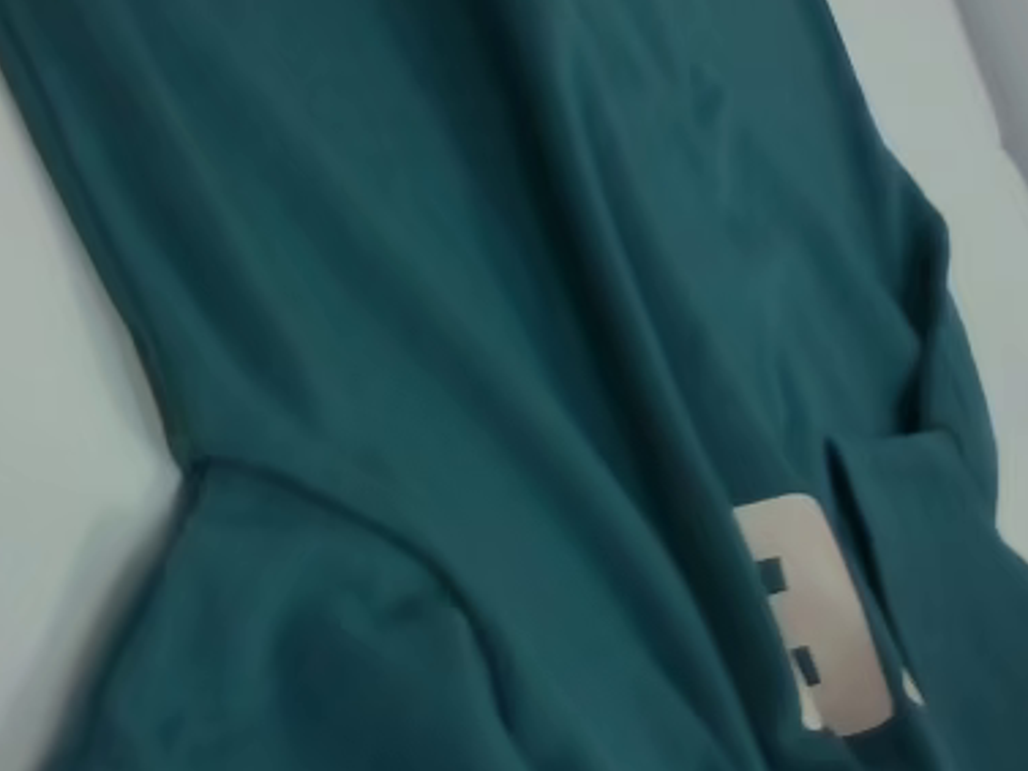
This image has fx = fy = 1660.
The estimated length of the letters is 5.4 cm.
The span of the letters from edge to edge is 2.0 cm.
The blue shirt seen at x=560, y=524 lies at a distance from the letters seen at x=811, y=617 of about 7.6 cm.
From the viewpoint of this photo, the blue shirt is 31.8 cm away.
